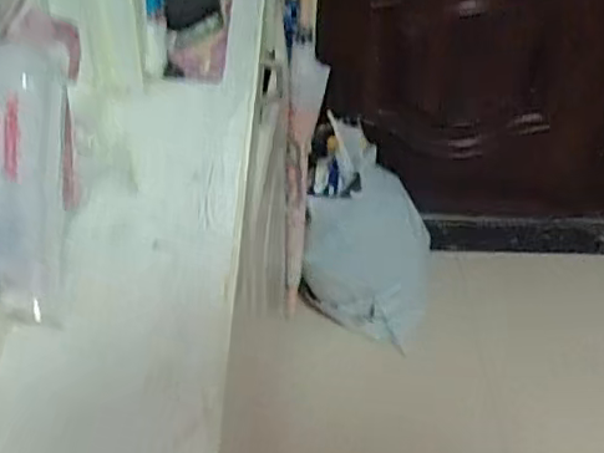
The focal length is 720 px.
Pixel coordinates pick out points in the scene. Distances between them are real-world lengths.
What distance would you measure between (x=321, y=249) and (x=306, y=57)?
0.42m

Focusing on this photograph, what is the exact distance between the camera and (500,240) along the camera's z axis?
198.5 centimetres

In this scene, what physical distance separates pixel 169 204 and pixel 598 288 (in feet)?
5.28

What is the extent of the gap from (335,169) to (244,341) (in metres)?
0.43

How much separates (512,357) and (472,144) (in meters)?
0.56

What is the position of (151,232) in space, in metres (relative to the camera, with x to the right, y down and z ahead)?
(-0.100, 0.004, 0.482)

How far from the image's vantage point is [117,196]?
48.8cm

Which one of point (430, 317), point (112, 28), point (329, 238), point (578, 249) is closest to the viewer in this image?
point (112, 28)

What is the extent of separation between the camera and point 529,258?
192.5 centimetres

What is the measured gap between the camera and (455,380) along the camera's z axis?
1.79m

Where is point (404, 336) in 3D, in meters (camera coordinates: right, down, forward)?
(0.246, 0.266, 1.719)

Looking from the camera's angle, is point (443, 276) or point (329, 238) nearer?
point (329, 238)

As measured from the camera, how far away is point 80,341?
1.332 feet

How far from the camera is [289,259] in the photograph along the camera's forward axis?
1532mm

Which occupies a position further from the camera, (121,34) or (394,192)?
(394,192)

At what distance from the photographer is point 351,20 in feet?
4.18

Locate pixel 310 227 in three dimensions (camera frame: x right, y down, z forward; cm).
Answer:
(1.9, 0.1, 150.7)

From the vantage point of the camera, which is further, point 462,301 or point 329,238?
point 462,301

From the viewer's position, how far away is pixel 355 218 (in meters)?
1.53

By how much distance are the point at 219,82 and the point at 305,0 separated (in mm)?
767

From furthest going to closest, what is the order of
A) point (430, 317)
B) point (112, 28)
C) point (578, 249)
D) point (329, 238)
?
point (578, 249) → point (430, 317) → point (329, 238) → point (112, 28)

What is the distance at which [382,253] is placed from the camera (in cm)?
162.6

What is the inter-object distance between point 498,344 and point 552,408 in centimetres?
22.8
